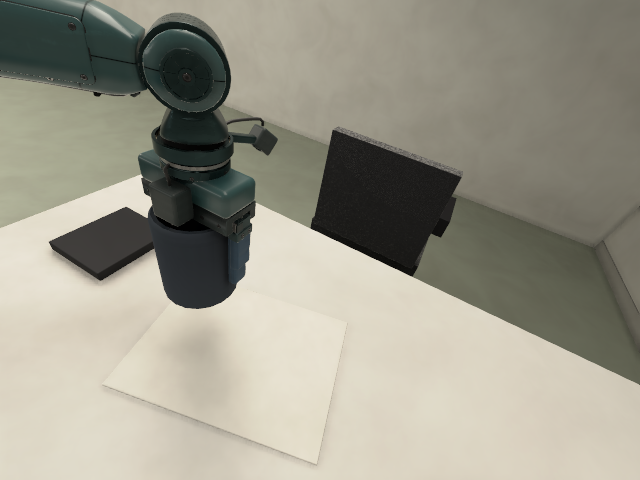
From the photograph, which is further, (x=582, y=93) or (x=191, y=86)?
(x=582, y=93)

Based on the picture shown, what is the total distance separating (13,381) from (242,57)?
11.336ft

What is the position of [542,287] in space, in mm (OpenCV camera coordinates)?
(1494, 319, 1968)

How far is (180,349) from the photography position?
1.445 ft

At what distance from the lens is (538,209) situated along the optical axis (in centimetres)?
254.7

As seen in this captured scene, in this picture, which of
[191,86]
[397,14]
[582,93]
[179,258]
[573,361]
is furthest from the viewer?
[397,14]

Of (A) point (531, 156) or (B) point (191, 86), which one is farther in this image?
(A) point (531, 156)

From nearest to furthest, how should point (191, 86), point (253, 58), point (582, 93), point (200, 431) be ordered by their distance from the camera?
point (191, 86) → point (200, 431) → point (582, 93) → point (253, 58)

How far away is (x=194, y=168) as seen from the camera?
0.258 metres

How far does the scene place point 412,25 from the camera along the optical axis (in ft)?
7.529

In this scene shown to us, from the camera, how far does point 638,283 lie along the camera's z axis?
6.270 ft

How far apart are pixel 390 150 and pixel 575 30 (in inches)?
81.03

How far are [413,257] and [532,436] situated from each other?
2.296 feet

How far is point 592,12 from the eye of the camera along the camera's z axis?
184.8cm

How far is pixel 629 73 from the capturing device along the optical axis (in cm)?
190.7

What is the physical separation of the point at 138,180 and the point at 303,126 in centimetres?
266.5

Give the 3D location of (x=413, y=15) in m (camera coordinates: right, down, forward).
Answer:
(0.721, -1.732, 2.261)

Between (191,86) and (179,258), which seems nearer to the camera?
(191,86)

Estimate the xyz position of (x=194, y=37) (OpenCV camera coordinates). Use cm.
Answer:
(-8.6, -13.8, 20.0)

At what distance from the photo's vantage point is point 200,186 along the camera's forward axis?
26.7 cm

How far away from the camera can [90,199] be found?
661mm

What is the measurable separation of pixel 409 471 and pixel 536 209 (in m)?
2.862

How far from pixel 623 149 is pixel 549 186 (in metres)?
0.474
